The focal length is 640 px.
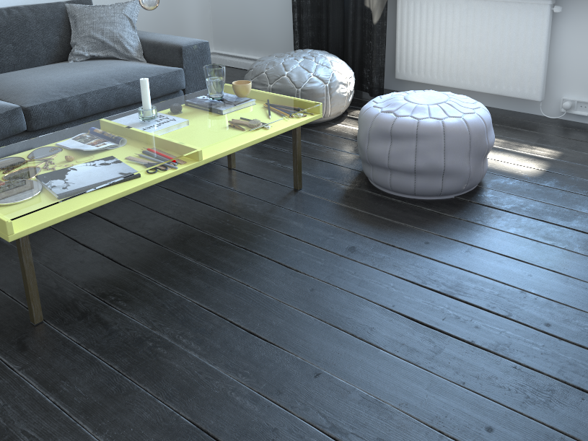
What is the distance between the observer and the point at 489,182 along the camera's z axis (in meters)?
2.88

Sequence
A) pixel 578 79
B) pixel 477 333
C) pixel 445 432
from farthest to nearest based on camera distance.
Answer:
pixel 578 79
pixel 477 333
pixel 445 432

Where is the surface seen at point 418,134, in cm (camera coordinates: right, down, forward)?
(51, -35, 259)

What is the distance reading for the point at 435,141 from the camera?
259 centimetres

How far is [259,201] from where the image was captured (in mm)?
2774

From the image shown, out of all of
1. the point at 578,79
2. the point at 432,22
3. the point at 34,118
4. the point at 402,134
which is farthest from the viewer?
the point at 432,22

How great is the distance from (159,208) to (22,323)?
837 millimetres

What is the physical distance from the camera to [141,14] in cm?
459

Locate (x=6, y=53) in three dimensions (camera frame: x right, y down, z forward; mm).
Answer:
(-1612, -931, 3490)

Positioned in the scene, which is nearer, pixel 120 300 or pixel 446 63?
pixel 120 300

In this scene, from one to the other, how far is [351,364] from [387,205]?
1.03 metres

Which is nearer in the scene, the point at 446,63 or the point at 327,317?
the point at 327,317

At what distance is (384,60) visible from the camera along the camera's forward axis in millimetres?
4049

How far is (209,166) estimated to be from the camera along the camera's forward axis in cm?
316

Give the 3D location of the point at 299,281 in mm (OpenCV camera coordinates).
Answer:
(18, 203, 2196)

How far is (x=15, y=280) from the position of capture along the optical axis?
2.26 metres

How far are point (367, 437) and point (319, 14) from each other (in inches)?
128

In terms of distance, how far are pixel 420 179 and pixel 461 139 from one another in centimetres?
24

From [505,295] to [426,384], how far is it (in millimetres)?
513

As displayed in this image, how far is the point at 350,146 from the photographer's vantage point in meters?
3.35

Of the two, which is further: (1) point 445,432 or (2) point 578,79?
(2) point 578,79

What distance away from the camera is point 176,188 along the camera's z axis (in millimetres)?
2923

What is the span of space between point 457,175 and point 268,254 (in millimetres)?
885
